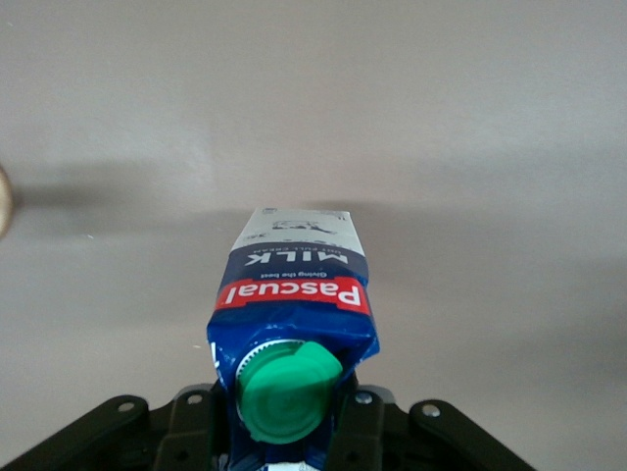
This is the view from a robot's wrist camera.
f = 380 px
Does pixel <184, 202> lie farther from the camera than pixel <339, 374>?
yes

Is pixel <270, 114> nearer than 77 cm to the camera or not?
yes

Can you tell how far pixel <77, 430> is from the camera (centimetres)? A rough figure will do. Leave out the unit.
10

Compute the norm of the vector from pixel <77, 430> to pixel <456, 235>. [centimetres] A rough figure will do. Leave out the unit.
38

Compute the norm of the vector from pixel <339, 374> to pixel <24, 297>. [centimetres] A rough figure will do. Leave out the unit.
44

